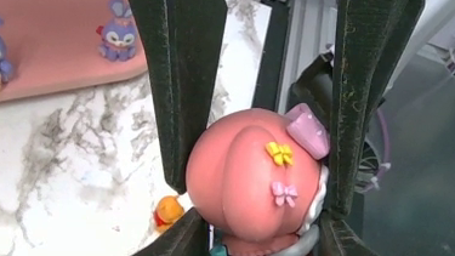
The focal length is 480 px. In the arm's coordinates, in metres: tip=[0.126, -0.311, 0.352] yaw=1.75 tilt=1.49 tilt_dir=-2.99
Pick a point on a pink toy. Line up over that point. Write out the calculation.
Pink toy: at (257, 175)
Going straight down, the gripper lands at: (263, 217)
Gap right in the picture ≈ -0.013 m
Gap up in the picture ≈ -0.010 m, ignoring height (the point only appears above the landing spot because of the viewpoint)
Picture right, in the arm's axes = (cos(yaw), sin(yaw)) = (cos(1.75), sin(1.75)) = (-0.178, 0.984)
Picture up, in the arm's axes = (-sin(yaw), cos(yaw)) = (-0.984, -0.178)
Move = gap right · picture right + gap up · picture up = -0.013 · (-0.178, 0.984) + (-0.010) · (-0.984, -0.178) = (0.012, -0.011) m
New position = tip + move = (0.126, -0.311) + (0.012, -0.011) = (0.138, -0.322) m
Length of the move = √(0.012² + (-0.011)²) = 0.016 m
Already lined up (within 0.02 m)? 0.016 < 0.02, so yes
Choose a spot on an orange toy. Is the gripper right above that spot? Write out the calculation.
Orange toy: at (165, 209)
Going straight down, the gripper lands at: (263, 217)
Gap right in the picture ≈ -0.011 m
Gap up in the picture ≈ 0.150 m
Picture right, in the arm's axes = (cos(yaw), sin(yaw)) = (cos(1.75), sin(1.75)) = (-0.178, 0.984)
Picture up, in the arm's axes = (-sin(yaw), cos(yaw)) = (-0.984, -0.178)
Move = gap right · picture right + gap up · picture up = -0.011 · (-0.178, 0.984) + 0.150 · (-0.984, -0.178) = (-0.146, -0.038) m
New position = tip + move = (0.126, -0.311) + (-0.146, -0.038) = (-0.020, -0.349) m
Length of the move = √((-0.146)² + (-0.038)²) = 0.151 m
Lined up (within 0.02 m)? 0.151 ≥ 0.02, so no
